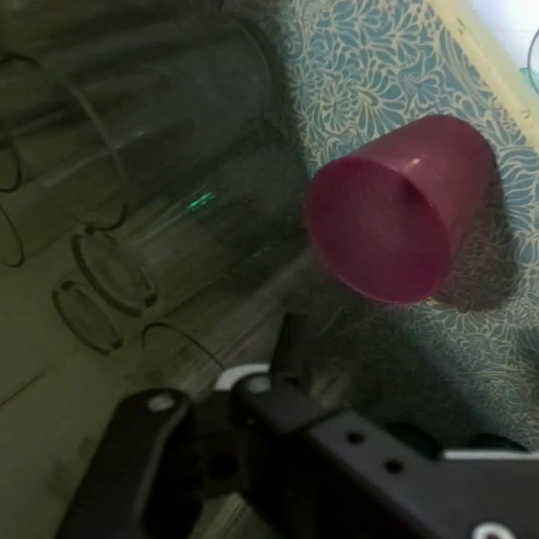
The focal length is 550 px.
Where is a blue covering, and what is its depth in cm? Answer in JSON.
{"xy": [363, 60], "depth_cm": 30.2}
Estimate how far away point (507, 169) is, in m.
0.294
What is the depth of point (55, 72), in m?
0.240
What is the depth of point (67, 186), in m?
0.270
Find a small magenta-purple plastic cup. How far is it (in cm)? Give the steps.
Position in the image: (468, 162)
Edge pixels: (322, 258), (495, 171)
Span in pixels = √((495 - 322)² + (258 - 171)²) = 194 px
Physical span ≈ 10.1 cm
Distance from the camera = focal length × physical span / span in pixels = 550 × 10.1 / 194 = 28.6 cm
